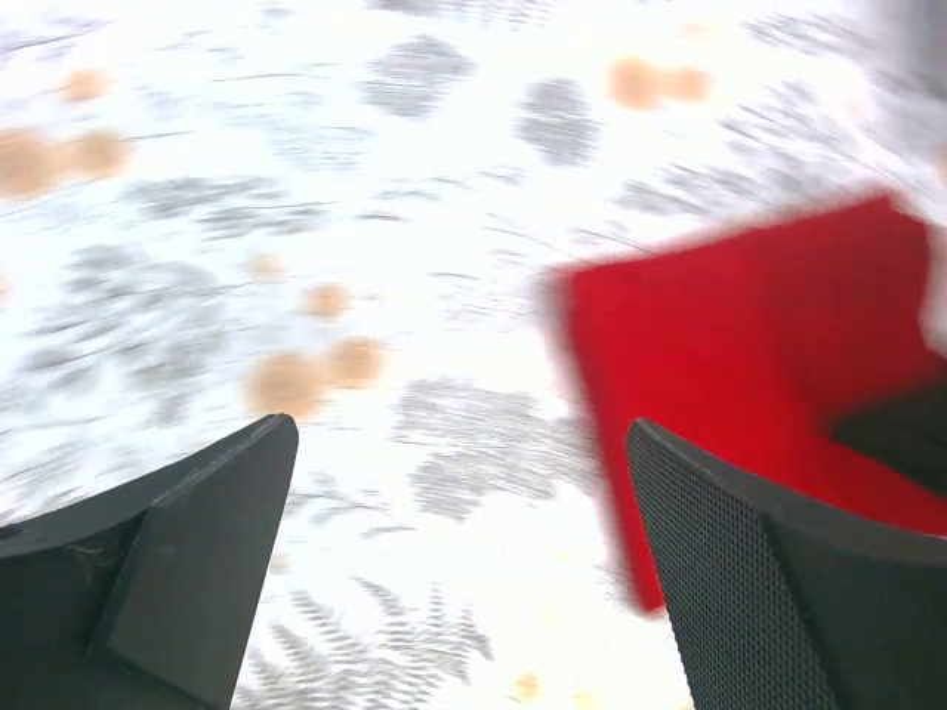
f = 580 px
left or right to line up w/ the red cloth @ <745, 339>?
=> right
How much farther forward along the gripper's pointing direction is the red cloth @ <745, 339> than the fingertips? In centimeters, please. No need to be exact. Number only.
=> 16
